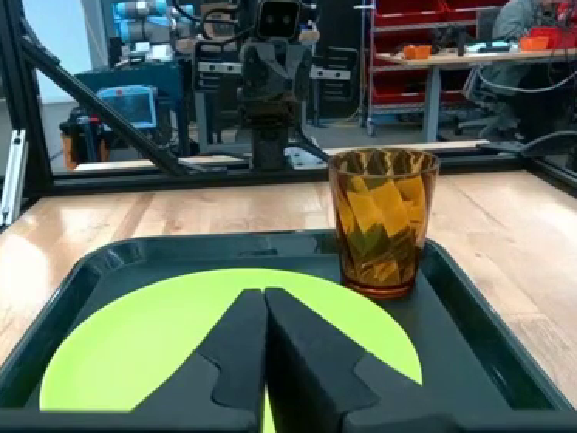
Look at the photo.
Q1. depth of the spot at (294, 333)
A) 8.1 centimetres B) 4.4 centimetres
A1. A)

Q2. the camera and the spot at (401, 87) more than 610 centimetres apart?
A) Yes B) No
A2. B)

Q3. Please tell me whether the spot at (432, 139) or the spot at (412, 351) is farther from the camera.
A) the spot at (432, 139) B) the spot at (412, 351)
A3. A)

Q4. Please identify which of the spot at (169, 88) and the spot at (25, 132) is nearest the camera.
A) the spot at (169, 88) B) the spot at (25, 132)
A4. B)

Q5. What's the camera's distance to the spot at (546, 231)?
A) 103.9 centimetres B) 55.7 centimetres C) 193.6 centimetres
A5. B)

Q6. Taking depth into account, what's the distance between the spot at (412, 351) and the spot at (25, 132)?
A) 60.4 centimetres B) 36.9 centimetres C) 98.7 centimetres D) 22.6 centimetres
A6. A)

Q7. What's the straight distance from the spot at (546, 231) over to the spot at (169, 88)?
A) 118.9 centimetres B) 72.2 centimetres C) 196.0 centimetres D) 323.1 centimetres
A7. C)

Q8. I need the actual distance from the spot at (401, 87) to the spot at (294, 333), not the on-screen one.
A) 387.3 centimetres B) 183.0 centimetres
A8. A)

